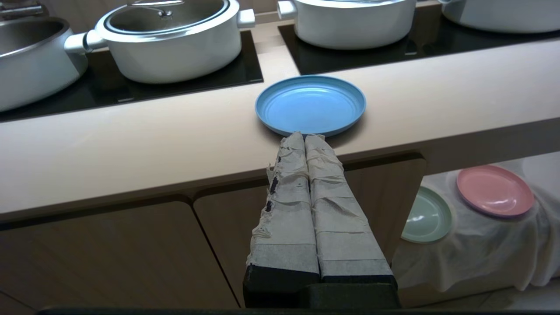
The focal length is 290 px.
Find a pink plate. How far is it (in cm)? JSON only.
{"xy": [495, 190], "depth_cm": 85.7}
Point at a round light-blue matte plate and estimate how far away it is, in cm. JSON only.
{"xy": [309, 104], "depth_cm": 54.6}
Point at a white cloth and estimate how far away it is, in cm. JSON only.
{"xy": [488, 245], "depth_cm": 80.6}
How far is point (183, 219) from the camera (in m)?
0.474
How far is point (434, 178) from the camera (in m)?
0.939
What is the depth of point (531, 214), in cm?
80.3
